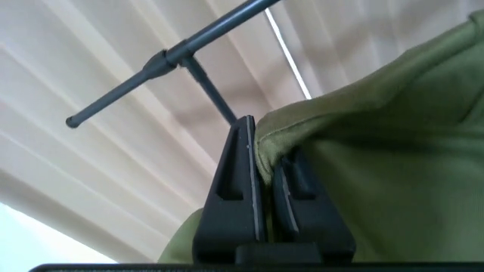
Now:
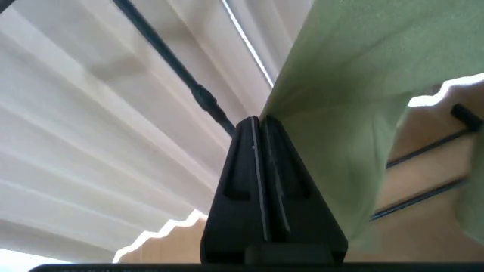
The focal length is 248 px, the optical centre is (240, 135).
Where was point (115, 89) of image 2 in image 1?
[188, 135]
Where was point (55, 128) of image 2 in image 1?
[136, 157]
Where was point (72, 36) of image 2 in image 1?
[165, 94]
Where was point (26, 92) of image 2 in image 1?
[123, 129]
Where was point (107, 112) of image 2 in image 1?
[178, 152]
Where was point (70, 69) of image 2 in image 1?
[158, 116]
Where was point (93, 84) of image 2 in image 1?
[172, 129]
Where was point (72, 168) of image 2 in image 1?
[141, 189]
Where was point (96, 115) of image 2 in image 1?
[169, 153]
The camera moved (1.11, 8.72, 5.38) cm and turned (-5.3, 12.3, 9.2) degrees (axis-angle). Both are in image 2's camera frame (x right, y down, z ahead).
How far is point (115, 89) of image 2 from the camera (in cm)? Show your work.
Match in image 1: (188, 135)
Lens distortion: small
Without the rotation = (188, 135) rotated by (5.3, -12.3, -9.2) degrees = (128, 125)
Shift in y = 125 - 89 = 36 px
Pixels from centre = 125 - 135 = -10 px
Depth = (focal length * move down - pixels from centre * move ahead) / shift = (248 * 8.72 - (-10) * 5.38) / 36 = (2162.56 - (-53.8)) / 36 = 2216.36 / 36 = 61.6 cm
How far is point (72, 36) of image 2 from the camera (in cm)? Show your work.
Match in image 1: (165, 94)
Lens distortion: small
Without the rotation = (165, 94) rotated by (5.3, -12.3, -9.2) degrees = (91, 83)
Shift in y = 83 - 36 = 47 px
Pixels from centre = 83 - 135 = -52 px
Depth = (focal length * move down - pixels from centre * move ahead) / shift = (248 * 8.72 - (-52) * 5.38) / 47 = (2162.56 - (-279.76)) / 47 = 2442.32 / 47 = 52.0 cm
